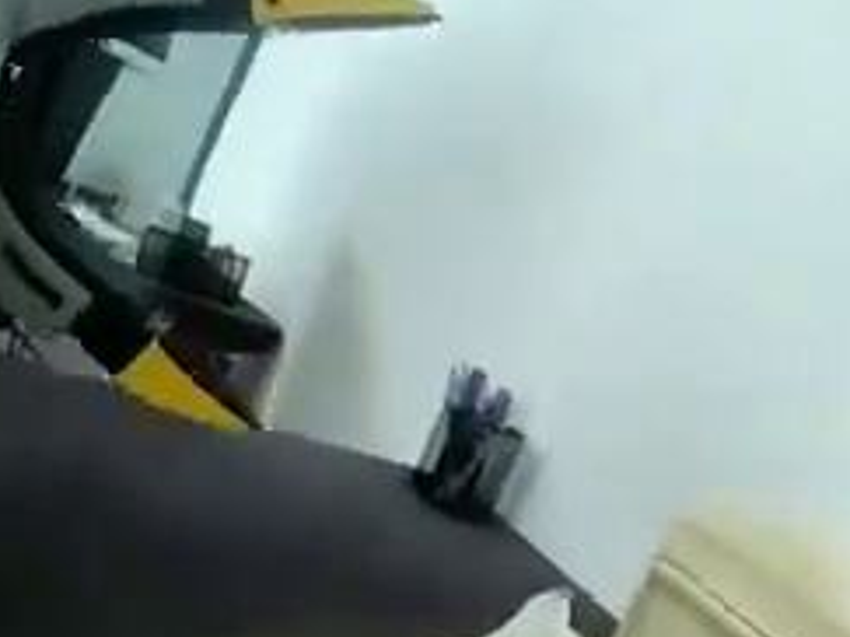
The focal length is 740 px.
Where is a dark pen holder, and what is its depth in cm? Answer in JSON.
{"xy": [466, 439], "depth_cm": 74.7}
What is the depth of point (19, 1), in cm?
17.0
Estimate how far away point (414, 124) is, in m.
1.210
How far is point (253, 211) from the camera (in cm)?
185.2
